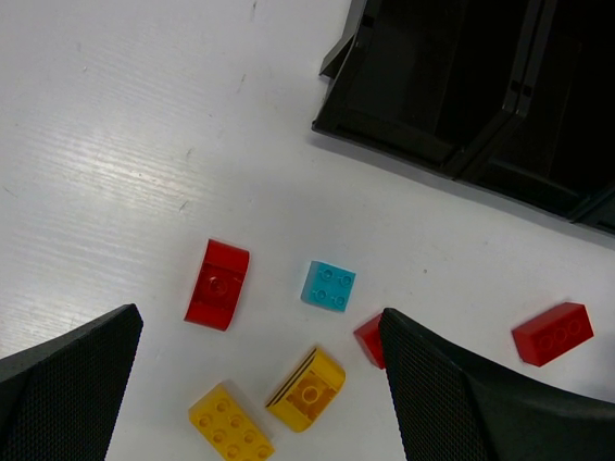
1. In the camera view, which horizontal direction from the gripper is the yellow studded lego at pixel (216, 415) in?
left
2. To sit in the horizontal centre of the image, should the red lego at pixel (544, 337) move right or left?
left
3. Moving the yellow studded lego at pixel (216, 415) toward the red lego at pixel (544, 337): up or down, as seen in the picture?
up
